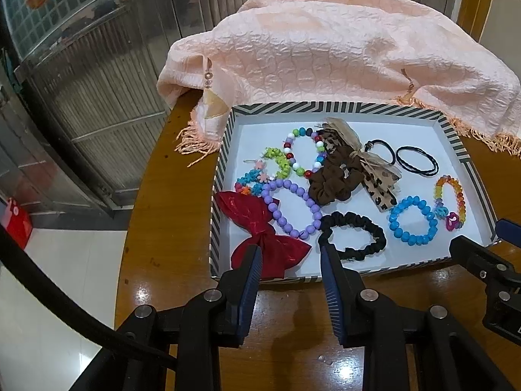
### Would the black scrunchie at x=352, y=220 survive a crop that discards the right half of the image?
No

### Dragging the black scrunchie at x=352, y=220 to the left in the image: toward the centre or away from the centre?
Toward the centre

